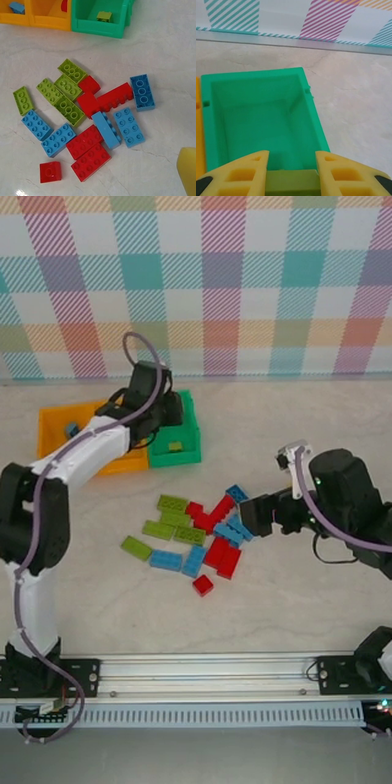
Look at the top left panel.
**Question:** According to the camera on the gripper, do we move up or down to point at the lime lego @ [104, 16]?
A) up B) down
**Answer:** A) up

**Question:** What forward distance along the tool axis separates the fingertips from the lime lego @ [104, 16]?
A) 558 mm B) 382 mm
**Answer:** B) 382 mm

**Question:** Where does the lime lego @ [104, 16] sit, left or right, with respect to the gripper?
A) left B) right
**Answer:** B) right

